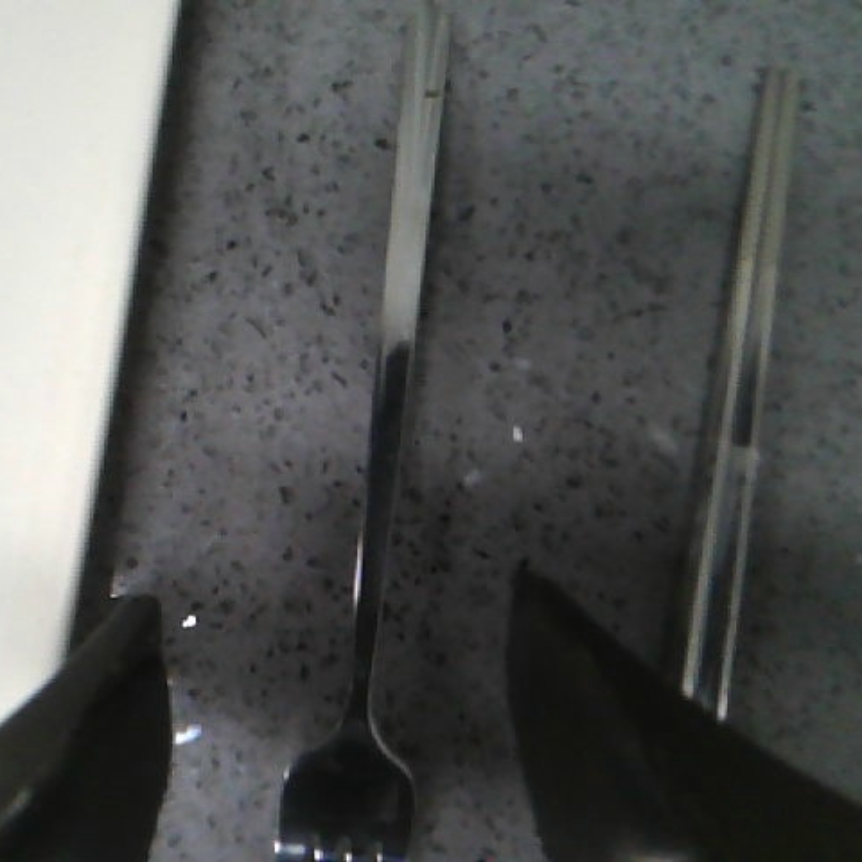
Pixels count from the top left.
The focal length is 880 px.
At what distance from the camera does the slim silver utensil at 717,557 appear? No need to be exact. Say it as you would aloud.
Seven inches.
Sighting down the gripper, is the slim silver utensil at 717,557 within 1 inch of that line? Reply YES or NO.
NO.
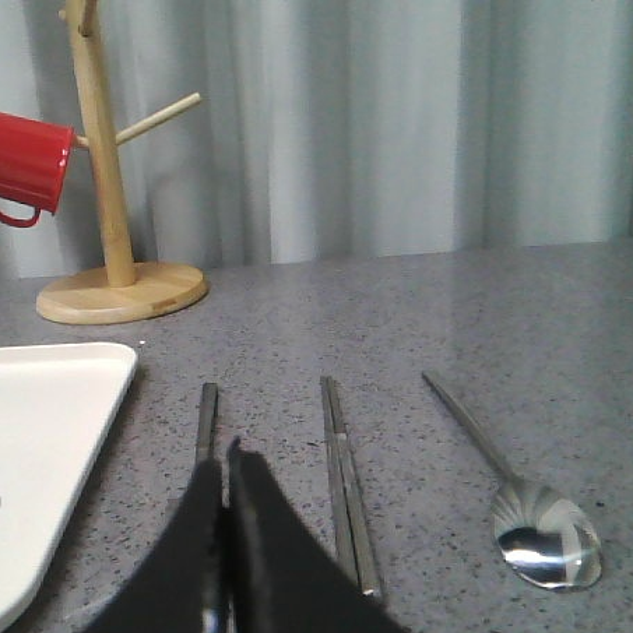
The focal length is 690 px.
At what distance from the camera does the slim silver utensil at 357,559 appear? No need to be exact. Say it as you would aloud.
Ten inches.
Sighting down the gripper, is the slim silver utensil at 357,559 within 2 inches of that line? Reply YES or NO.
NO.
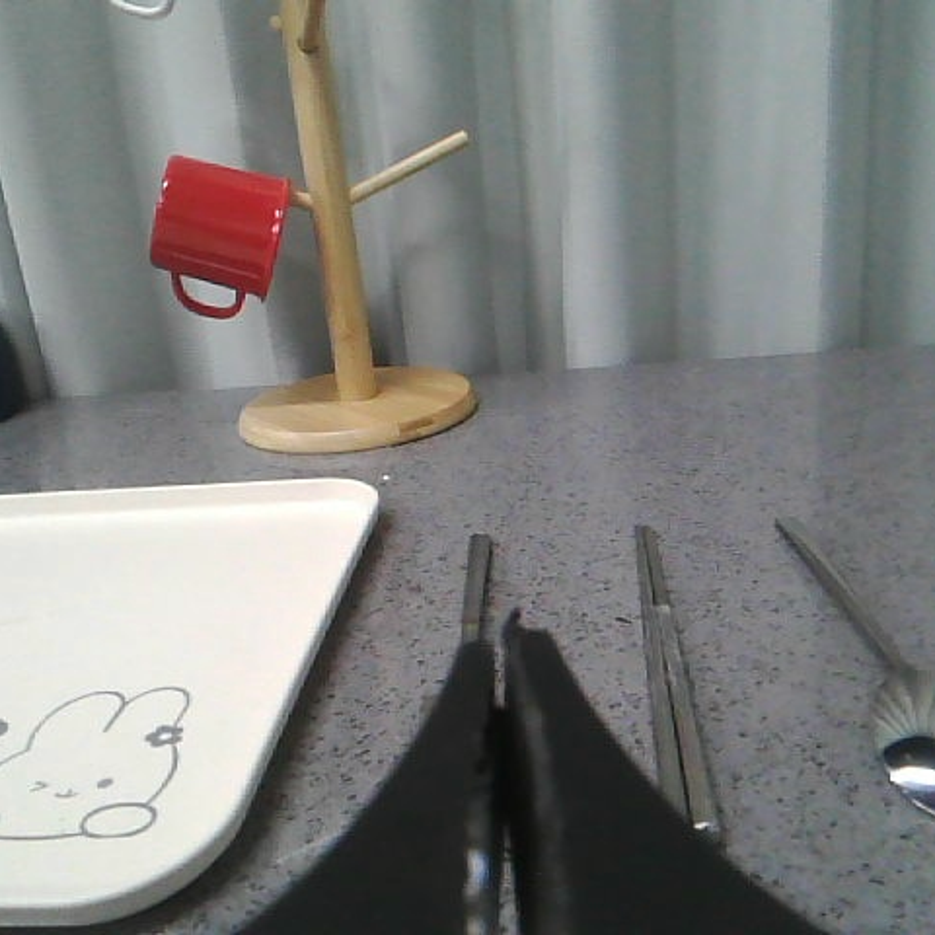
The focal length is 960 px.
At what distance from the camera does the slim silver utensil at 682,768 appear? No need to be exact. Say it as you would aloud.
Eleven inches.
